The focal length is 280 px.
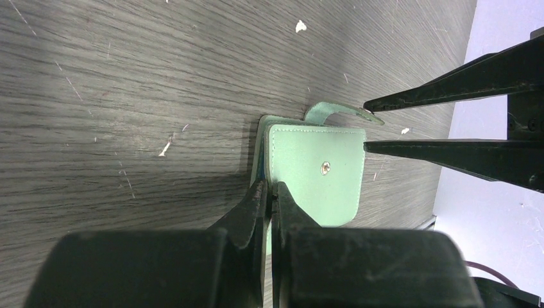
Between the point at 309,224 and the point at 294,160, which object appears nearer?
the point at 309,224

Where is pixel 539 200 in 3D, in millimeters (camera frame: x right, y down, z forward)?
(469, 78, 480)

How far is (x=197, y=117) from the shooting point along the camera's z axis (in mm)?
121

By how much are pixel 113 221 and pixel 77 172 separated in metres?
0.023

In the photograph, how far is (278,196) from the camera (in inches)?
4.71

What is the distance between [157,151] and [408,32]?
0.938 ft

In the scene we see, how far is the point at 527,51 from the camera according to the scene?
0.342ft

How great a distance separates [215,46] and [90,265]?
10.8cm

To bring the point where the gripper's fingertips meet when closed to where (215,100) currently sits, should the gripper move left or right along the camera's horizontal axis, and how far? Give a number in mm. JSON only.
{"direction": "left", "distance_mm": 23}

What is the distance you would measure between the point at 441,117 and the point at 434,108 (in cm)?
6.0

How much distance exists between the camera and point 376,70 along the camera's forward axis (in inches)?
9.66

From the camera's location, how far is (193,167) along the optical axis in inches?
4.87

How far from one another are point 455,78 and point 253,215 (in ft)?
0.343

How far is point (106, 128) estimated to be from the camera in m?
0.095

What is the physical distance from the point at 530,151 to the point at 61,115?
16.8 centimetres

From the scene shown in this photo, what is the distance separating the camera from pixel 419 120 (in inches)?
14.58

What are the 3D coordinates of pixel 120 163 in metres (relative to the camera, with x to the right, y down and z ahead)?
(-0.055, 0.003, 0.100)

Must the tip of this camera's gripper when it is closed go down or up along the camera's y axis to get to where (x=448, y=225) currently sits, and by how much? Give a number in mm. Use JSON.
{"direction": "down", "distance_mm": 129}

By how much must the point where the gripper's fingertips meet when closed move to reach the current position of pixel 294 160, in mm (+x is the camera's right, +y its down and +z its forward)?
(15, -15, 4)

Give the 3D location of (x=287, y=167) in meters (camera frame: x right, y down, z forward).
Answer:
(0.008, 0.006, 0.151)

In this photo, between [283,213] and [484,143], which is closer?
[283,213]

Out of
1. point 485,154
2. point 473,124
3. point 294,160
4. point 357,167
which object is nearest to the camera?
point 485,154

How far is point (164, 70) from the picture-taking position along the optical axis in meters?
0.106

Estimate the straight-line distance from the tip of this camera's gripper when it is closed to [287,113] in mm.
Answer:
47

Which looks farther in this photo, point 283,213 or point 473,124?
point 473,124

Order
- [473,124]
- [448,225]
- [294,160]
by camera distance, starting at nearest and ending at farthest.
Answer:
[294,160], [473,124], [448,225]

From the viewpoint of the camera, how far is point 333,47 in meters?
0.188
